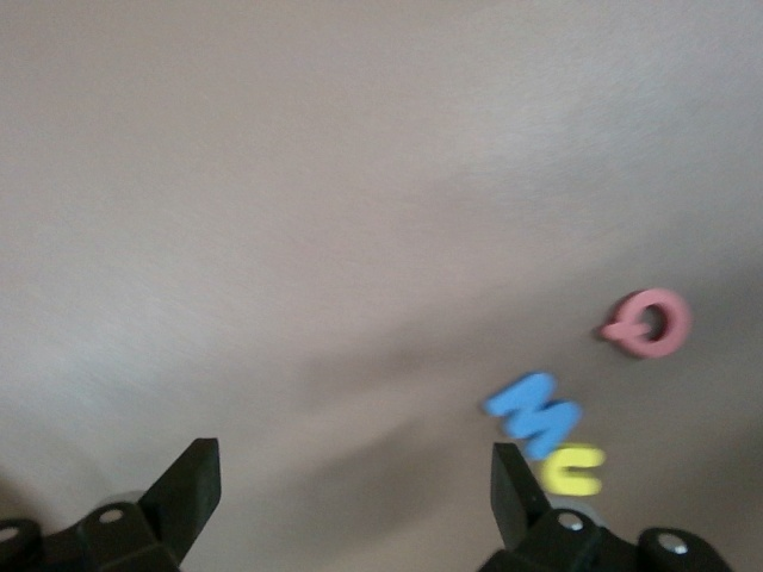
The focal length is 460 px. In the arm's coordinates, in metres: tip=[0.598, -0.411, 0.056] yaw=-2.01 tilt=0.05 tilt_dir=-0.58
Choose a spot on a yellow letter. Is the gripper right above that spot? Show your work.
Yellow letter: at (571, 470)
Going straight down, the gripper lands at: (363, 413)
Gap right in the picture ~ 0.103 m
Gap up in the picture ~ -0.030 m
Picture right, in the arm's axes = (cos(yaw), sin(yaw)) = (cos(-2.01), sin(-2.01)) = (-0.425, -0.905)
Picture up, in the arm's axes = (-sin(yaw), cos(yaw)) = (0.905, -0.425)
Move = gap right * picture right + gap up * picture up = 0.103 * (-0.425, -0.905) + (-0.030) * (0.905, -0.425) = (-0.071, -0.080) m
New position = tip + move = (0.598, -0.411) + (-0.071, -0.080) = (0.527, -0.491) m
Length of the move = sqrt((-0.071)**2 + (-0.080)**2) = 0.107 m
Lined up (within 0.02 m)? 0.107 >= 0.02, so no
